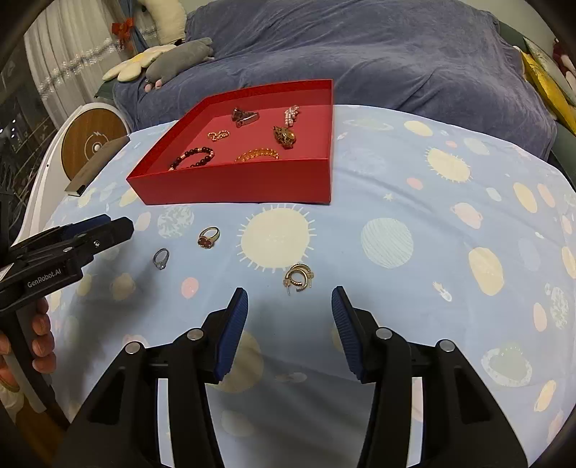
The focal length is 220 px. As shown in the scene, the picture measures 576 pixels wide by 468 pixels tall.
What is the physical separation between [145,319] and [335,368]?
0.16 metres

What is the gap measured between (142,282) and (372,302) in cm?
20.7

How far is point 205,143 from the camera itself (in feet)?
1.04

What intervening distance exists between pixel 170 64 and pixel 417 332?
1383mm

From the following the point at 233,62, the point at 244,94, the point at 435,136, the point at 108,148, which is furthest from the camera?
the point at 233,62

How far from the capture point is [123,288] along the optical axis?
0.590 ft

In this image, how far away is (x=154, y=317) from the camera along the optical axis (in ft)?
0.52

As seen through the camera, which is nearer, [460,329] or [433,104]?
[460,329]

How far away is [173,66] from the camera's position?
81.0 centimetres

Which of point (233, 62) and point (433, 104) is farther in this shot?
point (233, 62)

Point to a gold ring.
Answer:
(209, 238)

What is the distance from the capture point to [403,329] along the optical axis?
12.7 cm

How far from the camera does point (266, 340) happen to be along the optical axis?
0.459 ft

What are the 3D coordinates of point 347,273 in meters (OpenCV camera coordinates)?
(0.044, 0.029, 0.160)

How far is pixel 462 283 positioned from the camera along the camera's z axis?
13.5 centimetres

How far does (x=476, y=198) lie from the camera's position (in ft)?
0.58

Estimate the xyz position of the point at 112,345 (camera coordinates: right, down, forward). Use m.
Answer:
(-0.171, 0.108, 0.143)

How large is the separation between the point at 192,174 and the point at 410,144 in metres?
0.27
